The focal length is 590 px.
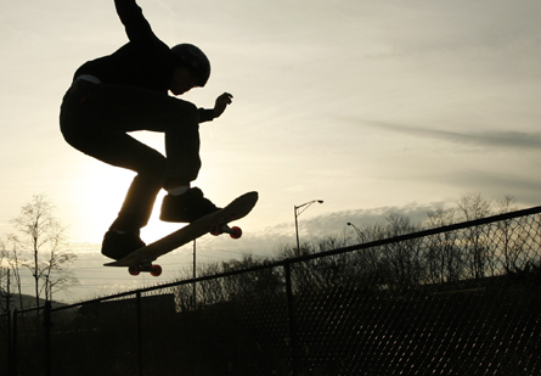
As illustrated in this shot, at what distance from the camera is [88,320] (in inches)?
439

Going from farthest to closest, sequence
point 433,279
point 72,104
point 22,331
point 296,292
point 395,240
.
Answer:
1. point 22,331
2. point 296,292
3. point 433,279
4. point 395,240
5. point 72,104

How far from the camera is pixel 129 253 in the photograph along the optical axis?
13.2 ft

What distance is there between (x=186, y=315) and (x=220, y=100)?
6.84 m

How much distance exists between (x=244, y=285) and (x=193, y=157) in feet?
23.7

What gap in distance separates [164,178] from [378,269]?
5568 mm

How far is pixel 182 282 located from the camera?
25.6ft

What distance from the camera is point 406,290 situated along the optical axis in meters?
8.39

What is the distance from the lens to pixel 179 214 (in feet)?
12.6

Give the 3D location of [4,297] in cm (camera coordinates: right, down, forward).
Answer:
(-1843, 760, 4203)

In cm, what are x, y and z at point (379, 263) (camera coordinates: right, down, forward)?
(159, 110, 853)

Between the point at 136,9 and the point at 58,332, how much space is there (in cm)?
1008

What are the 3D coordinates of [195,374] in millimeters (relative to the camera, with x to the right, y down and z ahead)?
(-1307, 3243, 10385)

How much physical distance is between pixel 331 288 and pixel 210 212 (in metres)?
5.25

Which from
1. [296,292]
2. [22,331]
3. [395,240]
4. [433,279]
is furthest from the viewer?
[22,331]

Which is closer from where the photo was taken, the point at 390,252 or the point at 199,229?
the point at 199,229

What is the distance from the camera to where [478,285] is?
24.3 ft

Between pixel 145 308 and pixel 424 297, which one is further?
pixel 145 308

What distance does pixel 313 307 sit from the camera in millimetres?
9115

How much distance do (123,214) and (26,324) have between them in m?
8.92

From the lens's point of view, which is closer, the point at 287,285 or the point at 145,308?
the point at 287,285

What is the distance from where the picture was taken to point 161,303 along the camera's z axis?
381 inches

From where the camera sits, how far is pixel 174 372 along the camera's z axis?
9851 mm
